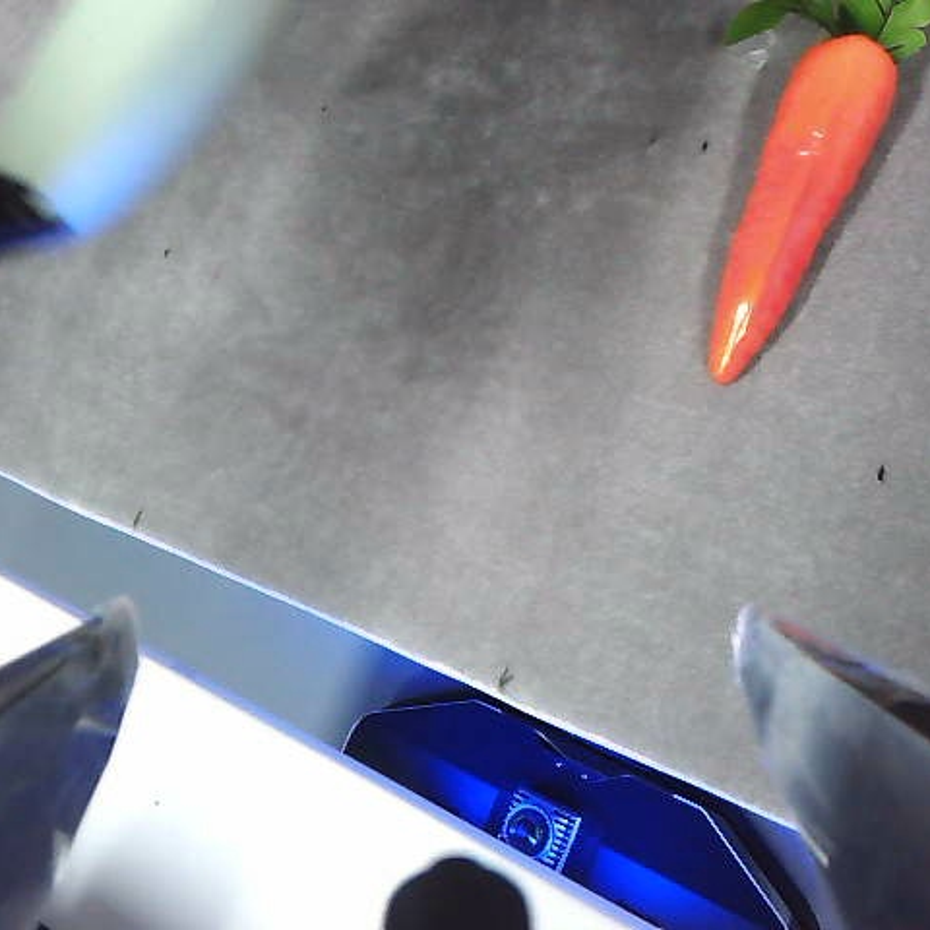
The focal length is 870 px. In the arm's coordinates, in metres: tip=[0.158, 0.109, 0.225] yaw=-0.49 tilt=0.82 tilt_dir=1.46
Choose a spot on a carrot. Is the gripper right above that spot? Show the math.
Carrot: at (839, 95)
Spot straight below the gripper: (657, 740)
Gap right in the image: about 0.094 m
Gap up in the image: about 0.226 m
Image right, in the arm's axes = (cos(yaw), sin(yaw)) = (cos(-0.49), sin(-0.49)) = (0.882, -0.471)
Image up, in the arm's axes = (-sin(yaw), cos(yaw)) = (0.471, 0.882)
Move = gap right * image right + gap up * image up = 0.094 * (0.882, -0.471) + 0.226 * (0.471, 0.882) = (0.189, 0.155) m
Goal = tip + move = (0.158, 0.109) + (0.189, 0.155) = (0.347, 0.264) m
Length of the move = sqrt(0.189^2 + 0.155^2) = 0.244 m
Lined up (within 0.02 m)? 0.244 >= 0.02, so no
